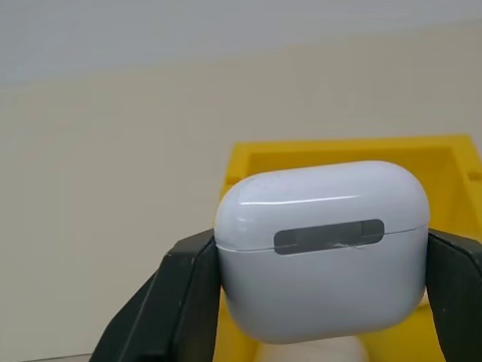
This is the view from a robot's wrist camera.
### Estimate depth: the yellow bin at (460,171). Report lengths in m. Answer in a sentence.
Seen from the camera, the yellow bin at (460,171) lies at a depth of 0.168m.

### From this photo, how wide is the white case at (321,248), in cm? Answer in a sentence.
The real width of the white case at (321,248) is roughly 4.7cm.

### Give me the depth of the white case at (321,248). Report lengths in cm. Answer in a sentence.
The estimated depth of the white case at (321,248) from the camera is 8.7cm.

